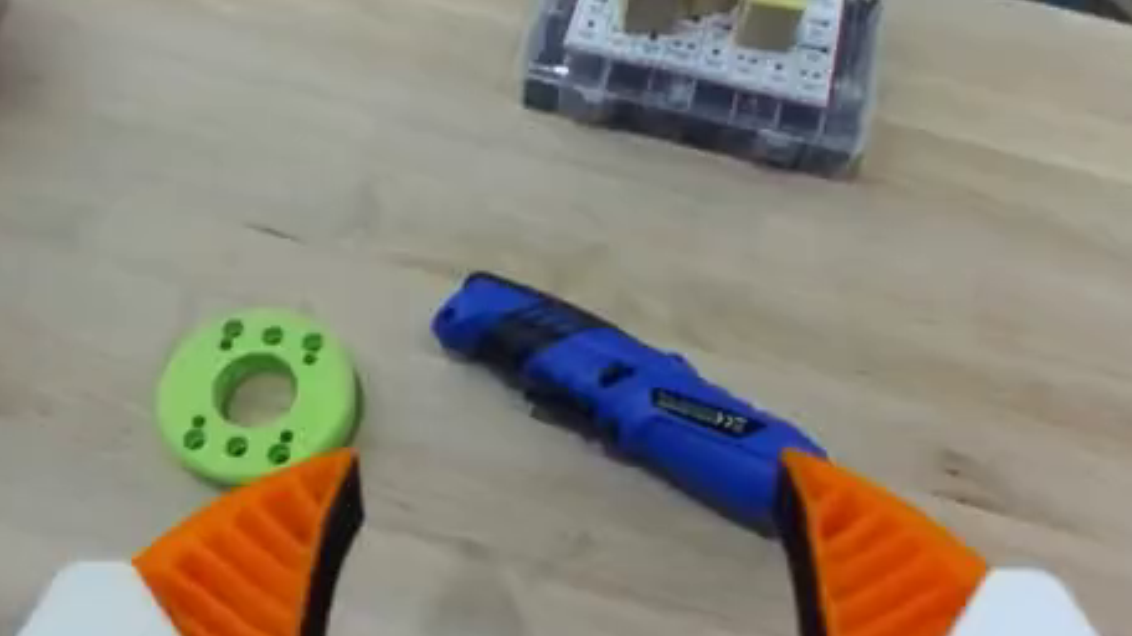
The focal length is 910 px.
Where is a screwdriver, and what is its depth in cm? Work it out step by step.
Location: (629, 401)
Endpoints: (598, 439), (651, 346)
Span in the image = sqrt((651 - 598)**2 + (439 - 346)**2) = 107 px
True span ~ 5.0 cm
Depth = focal length * true span / span in the image = 910 * 5.0 / 107 = 42.5 cm
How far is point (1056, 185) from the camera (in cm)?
50.1
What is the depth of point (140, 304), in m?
0.468
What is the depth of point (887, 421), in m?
0.470
